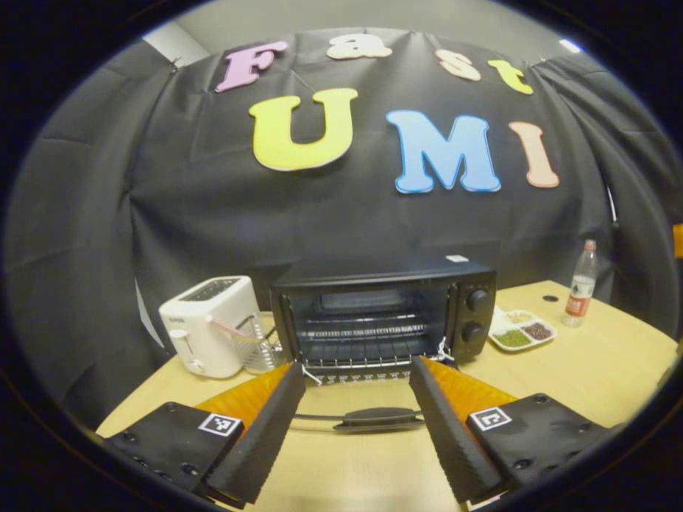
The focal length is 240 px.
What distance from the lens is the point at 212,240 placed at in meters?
0.645

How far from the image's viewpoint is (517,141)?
59.6cm

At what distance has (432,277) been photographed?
1.037ft

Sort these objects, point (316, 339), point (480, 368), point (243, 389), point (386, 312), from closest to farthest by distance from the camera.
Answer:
point (243, 389) → point (480, 368) → point (316, 339) → point (386, 312)

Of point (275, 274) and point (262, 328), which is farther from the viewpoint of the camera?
point (275, 274)

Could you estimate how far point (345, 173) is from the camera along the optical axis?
0.632 meters

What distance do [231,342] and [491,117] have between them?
1099mm

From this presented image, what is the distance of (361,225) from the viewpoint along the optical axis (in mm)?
662

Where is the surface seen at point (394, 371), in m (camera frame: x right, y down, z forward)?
(0.086, 0.213, 0.335)

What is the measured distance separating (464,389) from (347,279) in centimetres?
25.5

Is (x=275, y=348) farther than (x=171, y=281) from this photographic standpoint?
No

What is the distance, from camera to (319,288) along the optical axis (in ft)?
1.079

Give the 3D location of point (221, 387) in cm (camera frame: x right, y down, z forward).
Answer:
(-22.9, 28.0, 33.7)

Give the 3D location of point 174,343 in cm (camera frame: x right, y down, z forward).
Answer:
(-31.4, 18.3, 32.7)

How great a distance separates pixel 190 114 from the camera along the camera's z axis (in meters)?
0.604

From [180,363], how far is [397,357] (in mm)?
477

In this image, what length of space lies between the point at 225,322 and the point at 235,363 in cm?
9.7

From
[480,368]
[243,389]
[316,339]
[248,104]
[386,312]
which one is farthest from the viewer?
[248,104]

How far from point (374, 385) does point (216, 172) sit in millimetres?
754

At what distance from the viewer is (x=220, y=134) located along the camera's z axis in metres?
0.613

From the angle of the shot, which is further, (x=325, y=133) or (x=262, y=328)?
(x=325, y=133)

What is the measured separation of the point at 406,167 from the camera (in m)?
0.630

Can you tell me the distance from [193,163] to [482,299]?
0.875 meters
